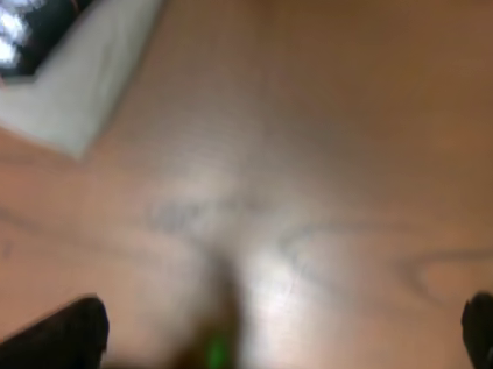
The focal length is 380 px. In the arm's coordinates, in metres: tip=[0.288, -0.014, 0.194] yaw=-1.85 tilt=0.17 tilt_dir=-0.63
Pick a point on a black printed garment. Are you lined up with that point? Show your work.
Black printed garment: at (5, 34)
Where the gripper would land: (270, 144)
Offset right in the picture ≈ -0.142 m
Offset up in the picture ≈ 0.074 m
Picture right, in the arm's axes = (cos(yaw), sin(yaw)) = (cos(-1.85), sin(-1.85)) = (-0.276, -0.961)
Picture up, in the arm's axes = (-sin(yaw), cos(yaw)) = (0.961, -0.276)
Move = offset right · picture right + offset up · picture up = -0.142 · (-0.276, -0.961) + 0.074 · (0.961, -0.276) = (0.110, 0.116) m
New position = tip + move = (0.288, -0.014) + (0.110, 0.116) = (0.398, 0.102) m
Distance to move = √(0.110² + 0.116²) = 0.160 m
Lined up (within 0.02 m)? 0.160 ≥ 0.02, so no
